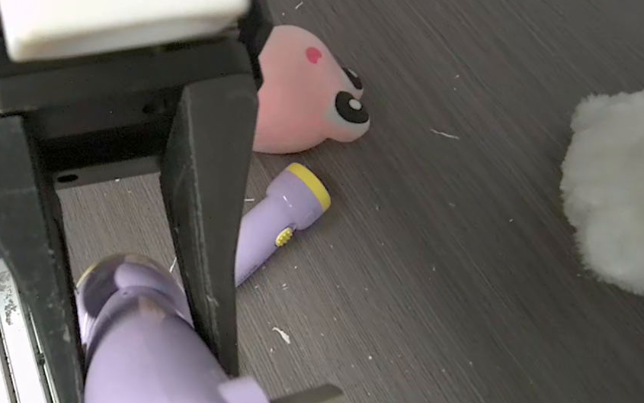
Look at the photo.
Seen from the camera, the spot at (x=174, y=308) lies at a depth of 149 mm.
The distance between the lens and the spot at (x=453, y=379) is 410 mm.
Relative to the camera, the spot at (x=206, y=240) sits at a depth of 134 mm.
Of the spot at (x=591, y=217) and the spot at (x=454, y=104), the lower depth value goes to the spot at (x=591, y=217).
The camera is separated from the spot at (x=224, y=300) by 137 mm.
